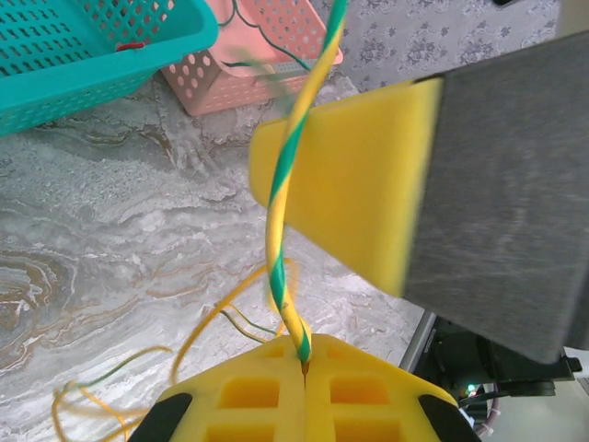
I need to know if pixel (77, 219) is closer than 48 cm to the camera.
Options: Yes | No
Yes
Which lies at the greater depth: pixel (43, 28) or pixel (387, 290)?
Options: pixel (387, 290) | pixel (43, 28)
pixel (43, 28)
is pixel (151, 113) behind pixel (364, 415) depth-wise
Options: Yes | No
Yes
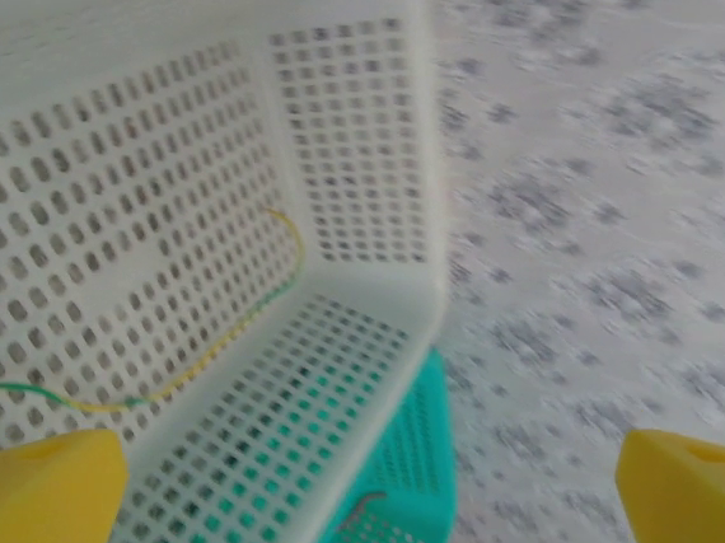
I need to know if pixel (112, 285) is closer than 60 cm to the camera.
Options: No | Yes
Yes
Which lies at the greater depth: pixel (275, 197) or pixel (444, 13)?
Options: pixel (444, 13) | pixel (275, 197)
pixel (275, 197)
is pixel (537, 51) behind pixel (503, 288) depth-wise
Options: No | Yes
No
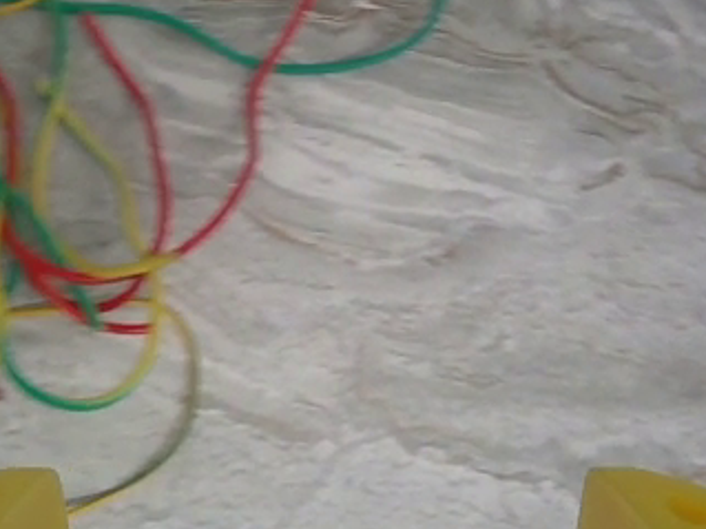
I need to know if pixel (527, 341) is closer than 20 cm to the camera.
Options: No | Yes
No
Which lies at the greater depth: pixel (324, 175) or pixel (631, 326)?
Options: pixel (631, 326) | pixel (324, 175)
pixel (631, 326)
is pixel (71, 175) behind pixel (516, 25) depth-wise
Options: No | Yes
No
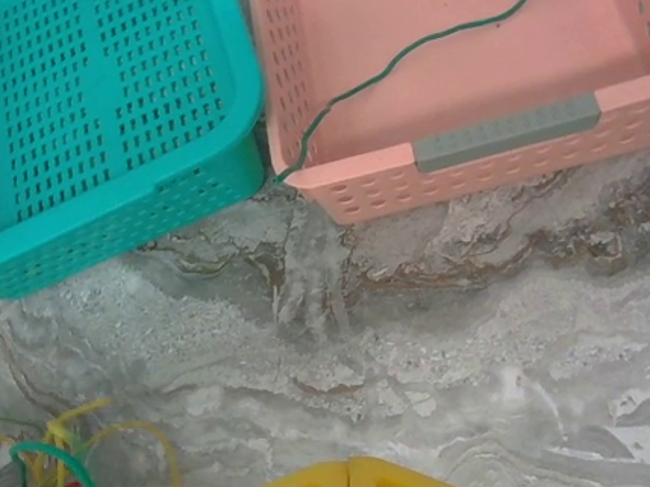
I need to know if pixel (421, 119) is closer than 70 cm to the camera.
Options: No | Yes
Yes
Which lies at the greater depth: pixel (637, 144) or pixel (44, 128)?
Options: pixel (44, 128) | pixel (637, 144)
pixel (44, 128)
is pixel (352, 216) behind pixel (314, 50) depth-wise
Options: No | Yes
No
